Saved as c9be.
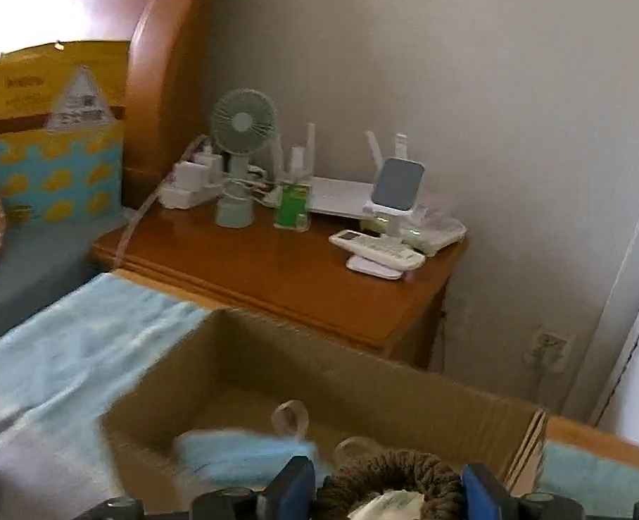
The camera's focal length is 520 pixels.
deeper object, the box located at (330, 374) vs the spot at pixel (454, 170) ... spot at pixel (454, 170)
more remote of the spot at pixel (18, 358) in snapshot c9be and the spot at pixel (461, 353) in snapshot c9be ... spot at pixel (461, 353) in snapshot c9be
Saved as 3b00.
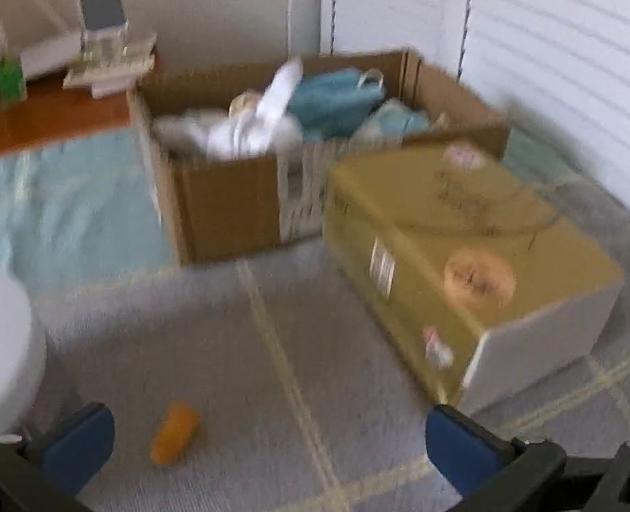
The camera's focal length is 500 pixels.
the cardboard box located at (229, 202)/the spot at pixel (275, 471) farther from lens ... cardboard box located at (229, 202)
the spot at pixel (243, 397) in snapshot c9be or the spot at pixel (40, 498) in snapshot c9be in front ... spot at pixel (40, 498) in snapshot c9be
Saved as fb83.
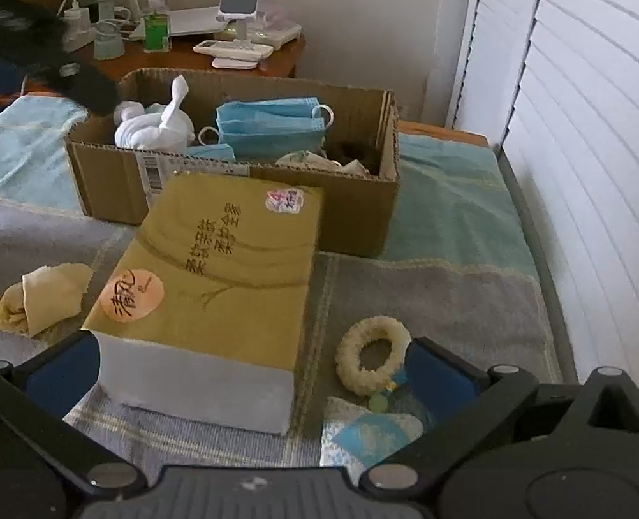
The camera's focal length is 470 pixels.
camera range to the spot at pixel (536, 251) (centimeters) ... 36
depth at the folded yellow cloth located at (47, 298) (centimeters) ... 24
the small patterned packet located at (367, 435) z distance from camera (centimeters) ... 20
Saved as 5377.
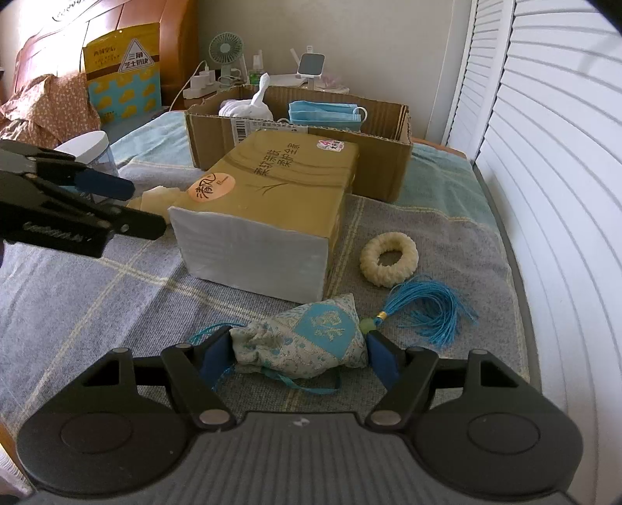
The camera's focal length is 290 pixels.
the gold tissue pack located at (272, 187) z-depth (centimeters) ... 16
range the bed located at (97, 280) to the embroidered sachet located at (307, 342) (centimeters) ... 18
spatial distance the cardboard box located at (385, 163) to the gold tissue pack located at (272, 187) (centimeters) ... 12
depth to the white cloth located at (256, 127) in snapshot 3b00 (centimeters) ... 26
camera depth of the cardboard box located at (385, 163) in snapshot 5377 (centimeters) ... 24
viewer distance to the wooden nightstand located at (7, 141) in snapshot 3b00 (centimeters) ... 54
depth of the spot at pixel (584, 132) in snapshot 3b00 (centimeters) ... 40
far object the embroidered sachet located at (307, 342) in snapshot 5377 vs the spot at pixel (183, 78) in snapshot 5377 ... spot at pixel (183, 78) in snapshot 5377
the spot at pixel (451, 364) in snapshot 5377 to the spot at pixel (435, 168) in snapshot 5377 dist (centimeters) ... 32
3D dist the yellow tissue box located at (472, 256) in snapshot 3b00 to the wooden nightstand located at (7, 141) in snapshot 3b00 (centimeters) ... 59
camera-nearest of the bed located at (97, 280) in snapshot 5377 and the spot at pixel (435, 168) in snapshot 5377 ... bed located at (97, 280) in snapshot 5377
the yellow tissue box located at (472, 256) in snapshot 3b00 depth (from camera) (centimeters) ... 20
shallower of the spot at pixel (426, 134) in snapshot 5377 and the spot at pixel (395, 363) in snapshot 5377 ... spot at pixel (395, 363) in snapshot 5377
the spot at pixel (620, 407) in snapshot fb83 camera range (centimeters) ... 7
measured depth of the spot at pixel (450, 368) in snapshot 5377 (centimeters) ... 8
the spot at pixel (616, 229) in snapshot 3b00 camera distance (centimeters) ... 32
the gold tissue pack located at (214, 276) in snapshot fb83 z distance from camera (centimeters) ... 21
